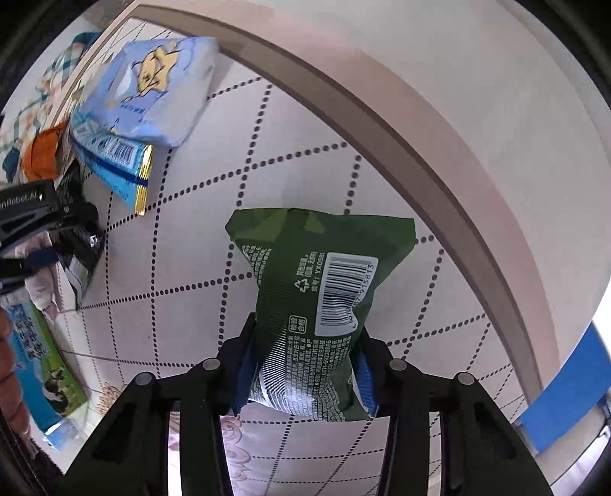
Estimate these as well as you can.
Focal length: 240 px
the surface at [440, 219] depth (cm):
10.7
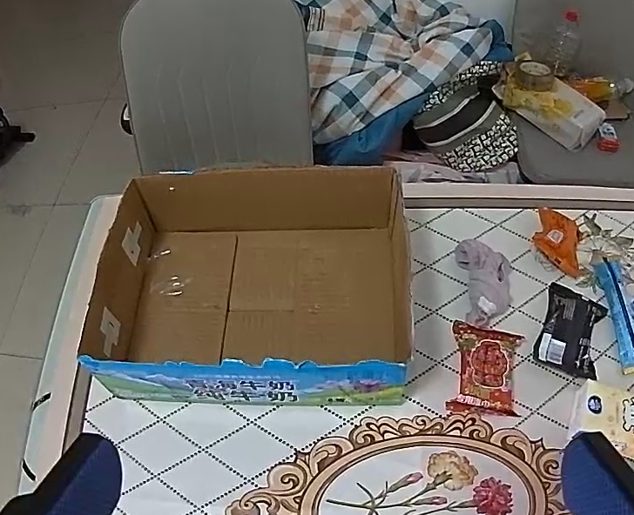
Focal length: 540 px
the surface at [84, 103] depth (cm):
209.1
